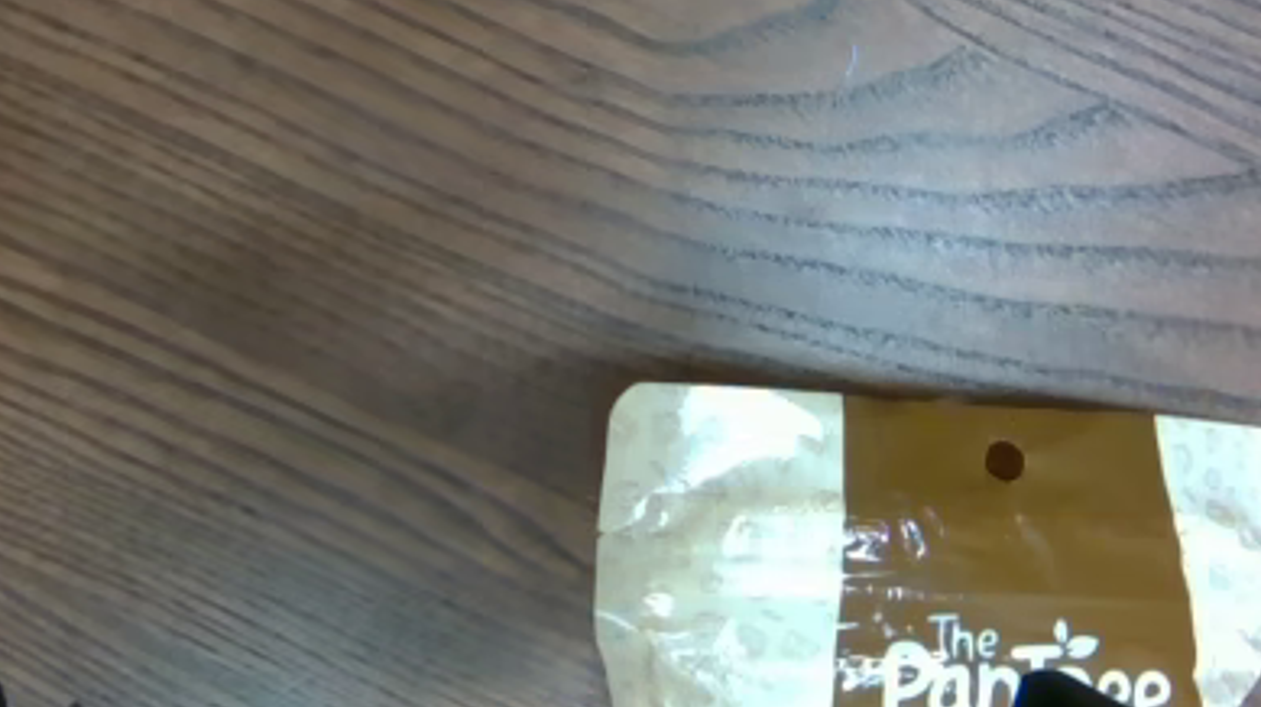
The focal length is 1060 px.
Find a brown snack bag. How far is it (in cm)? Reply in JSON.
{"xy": [876, 552], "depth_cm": 18.8}
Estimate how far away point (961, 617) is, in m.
0.19
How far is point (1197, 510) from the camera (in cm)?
20.6
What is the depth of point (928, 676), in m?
0.19
